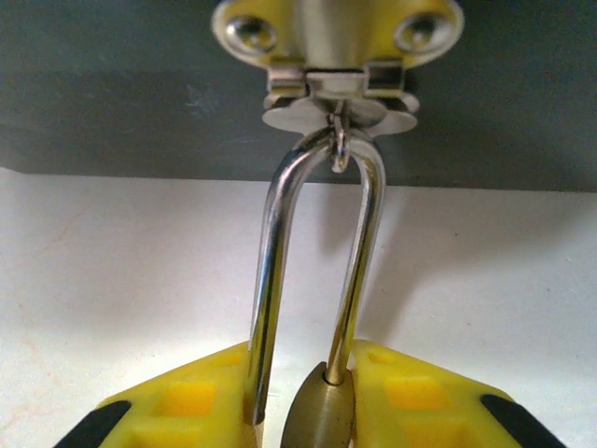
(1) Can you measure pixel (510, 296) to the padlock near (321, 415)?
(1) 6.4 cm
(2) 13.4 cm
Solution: (1)
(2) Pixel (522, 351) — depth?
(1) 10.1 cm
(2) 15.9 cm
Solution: (1)
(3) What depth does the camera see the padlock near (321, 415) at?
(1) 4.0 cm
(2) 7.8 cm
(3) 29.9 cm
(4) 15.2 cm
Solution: (2)
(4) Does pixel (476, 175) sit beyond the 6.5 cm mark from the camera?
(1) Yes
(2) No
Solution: (1)
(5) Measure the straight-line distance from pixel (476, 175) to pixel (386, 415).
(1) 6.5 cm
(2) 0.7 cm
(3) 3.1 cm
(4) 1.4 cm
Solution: (1)
